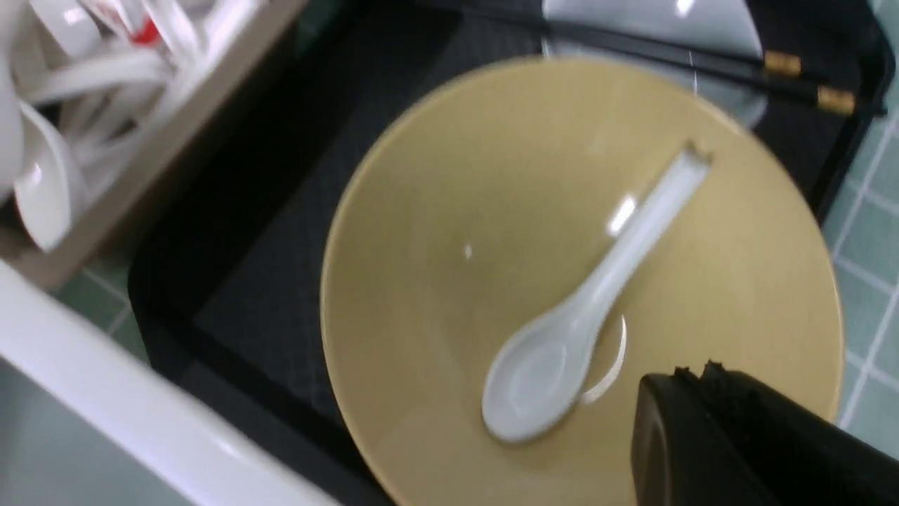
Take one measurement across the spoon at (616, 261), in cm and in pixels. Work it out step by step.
Physical size ≈ 17.4 cm
Edge pixels: (495, 436), (695, 148)
Size in pixels = √((695 - 495)² + (436 - 148)²) = 351 px
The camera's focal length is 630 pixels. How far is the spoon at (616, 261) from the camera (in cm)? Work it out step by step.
Depth = focal length × physical size / size in pixels = 630 × 17.4 / 351 = 31.2 cm
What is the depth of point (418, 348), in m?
0.314
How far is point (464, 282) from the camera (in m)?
0.340
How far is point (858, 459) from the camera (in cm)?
8.8
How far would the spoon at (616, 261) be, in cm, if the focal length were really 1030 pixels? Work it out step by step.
Depth = focal length × physical size / size in pixels = 1030 × 17.4 / 351 = 51.1 cm
